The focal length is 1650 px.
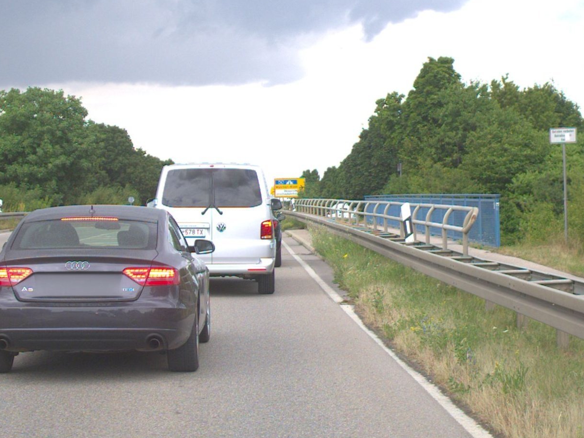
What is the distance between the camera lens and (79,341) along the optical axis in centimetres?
1288

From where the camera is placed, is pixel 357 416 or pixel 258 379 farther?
pixel 258 379

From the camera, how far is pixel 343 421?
10.8 meters

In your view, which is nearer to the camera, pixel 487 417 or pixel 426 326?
pixel 487 417

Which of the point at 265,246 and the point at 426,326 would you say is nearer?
the point at 426,326

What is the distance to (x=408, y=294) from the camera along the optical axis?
19727mm

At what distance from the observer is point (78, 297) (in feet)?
41.9

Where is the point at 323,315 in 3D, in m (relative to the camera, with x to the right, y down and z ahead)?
(0.38, 1.18, 20.16)

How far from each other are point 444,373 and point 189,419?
10.1ft

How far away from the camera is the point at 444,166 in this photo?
234ft

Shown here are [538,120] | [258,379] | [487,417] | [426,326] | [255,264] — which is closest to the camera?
[487,417]

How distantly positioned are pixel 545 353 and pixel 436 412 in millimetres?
2120

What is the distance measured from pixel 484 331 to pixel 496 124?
57.8 metres

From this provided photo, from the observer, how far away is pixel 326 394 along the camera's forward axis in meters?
12.3

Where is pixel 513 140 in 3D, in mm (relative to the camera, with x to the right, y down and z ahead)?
(9527, -3332, 70969)

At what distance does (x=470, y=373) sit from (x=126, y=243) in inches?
115

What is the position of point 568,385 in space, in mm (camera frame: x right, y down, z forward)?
(1824, 1094, 10922)

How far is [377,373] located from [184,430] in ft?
11.7

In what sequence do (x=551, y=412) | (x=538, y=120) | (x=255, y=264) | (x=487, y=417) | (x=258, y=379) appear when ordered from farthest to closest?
(x=538, y=120), (x=255, y=264), (x=258, y=379), (x=487, y=417), (x=551, y=412)

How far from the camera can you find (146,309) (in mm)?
12662

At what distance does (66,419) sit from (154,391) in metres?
1.59

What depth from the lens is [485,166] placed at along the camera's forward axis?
225 ft

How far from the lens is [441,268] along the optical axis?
66.8 feet
